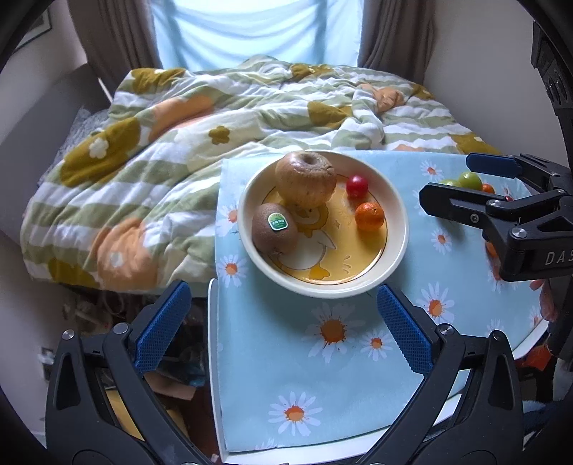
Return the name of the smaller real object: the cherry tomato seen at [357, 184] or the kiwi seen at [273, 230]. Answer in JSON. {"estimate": "cherry tomato"}
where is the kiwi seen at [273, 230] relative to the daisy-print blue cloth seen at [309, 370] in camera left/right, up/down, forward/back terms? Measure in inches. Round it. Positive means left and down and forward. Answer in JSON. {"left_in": 1, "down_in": -6, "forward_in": 2}
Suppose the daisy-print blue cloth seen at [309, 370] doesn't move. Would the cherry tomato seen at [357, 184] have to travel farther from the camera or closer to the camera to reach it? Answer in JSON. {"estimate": "closer"}
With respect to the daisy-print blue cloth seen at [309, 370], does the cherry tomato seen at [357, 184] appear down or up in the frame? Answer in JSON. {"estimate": "up"}
